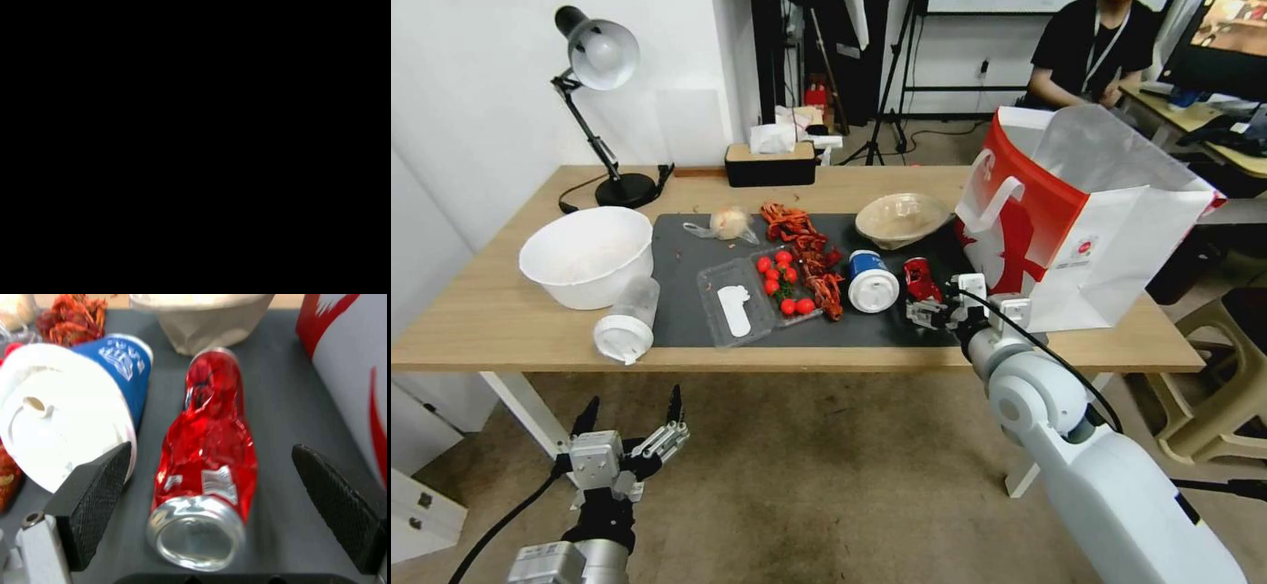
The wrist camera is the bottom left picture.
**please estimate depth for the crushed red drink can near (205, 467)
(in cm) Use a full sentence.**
Measured from the camera, the crushed red drink can near (205, 467) is 11.7 centimeters away.

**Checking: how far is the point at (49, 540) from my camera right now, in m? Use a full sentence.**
The z-distance from the camera to the point at (49, 540) is 0.062 meters.

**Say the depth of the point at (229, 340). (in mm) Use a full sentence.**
In camera coordinates, the point at (229, 340) has a depth of 272 millimeters.

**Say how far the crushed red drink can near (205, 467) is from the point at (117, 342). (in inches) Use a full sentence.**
In the real scene, the crushed red drink can near (205, 467) and the point at (117, 342) are separated by 5.1 inches, point to point.

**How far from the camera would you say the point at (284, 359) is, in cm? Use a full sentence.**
From the lens, the point at (284, 359) is about 25.8 centimeters away.

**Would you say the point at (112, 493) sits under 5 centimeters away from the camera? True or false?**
False.

